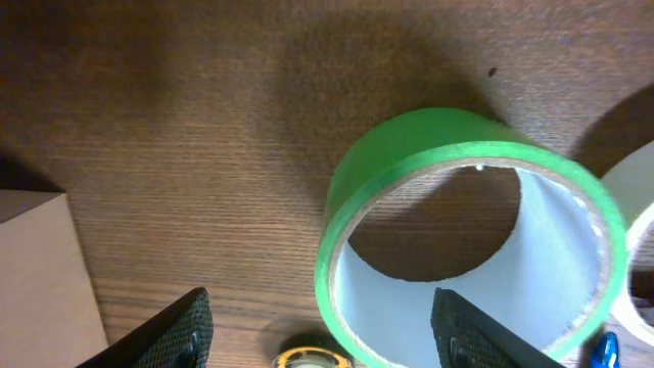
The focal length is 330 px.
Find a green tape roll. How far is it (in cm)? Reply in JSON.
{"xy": [544, 286], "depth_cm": 11.6}
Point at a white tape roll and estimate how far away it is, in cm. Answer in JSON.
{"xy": [627, 180], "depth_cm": 12.3}
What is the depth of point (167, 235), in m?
0.160
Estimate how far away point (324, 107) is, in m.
0.131
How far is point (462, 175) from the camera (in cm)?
13.6
